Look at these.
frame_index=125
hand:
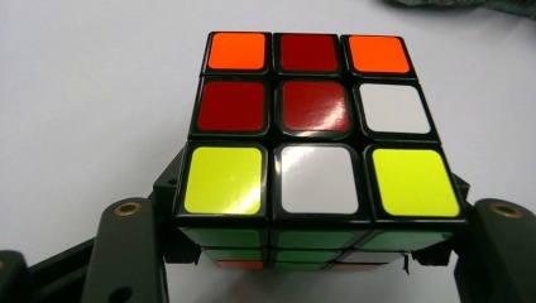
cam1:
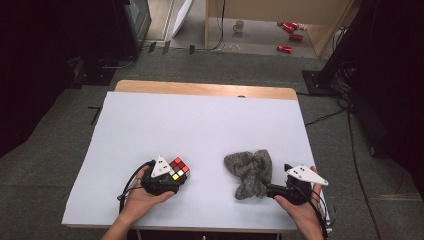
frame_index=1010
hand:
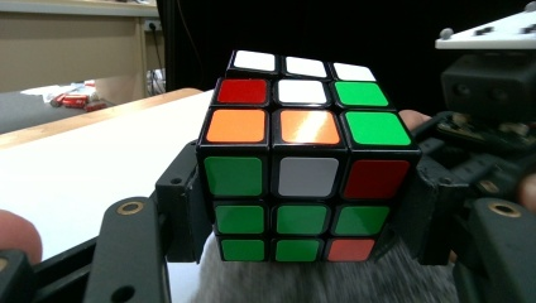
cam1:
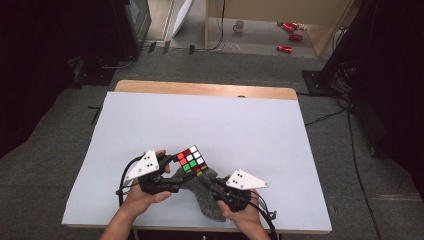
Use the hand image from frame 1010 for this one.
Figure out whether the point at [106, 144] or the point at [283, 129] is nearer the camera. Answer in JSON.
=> {"result": "point at [283, 129]"}
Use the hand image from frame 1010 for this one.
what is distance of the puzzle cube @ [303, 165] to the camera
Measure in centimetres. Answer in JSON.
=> {"result_cm": 8.0}
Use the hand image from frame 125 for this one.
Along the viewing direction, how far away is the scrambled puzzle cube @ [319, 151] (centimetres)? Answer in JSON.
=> {"result_cm": 6.6}
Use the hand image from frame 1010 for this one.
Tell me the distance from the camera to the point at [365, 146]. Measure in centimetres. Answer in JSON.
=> {"result_cm": 7.8}
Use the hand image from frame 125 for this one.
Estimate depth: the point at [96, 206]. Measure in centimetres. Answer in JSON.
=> {"result_cm": 11.3}
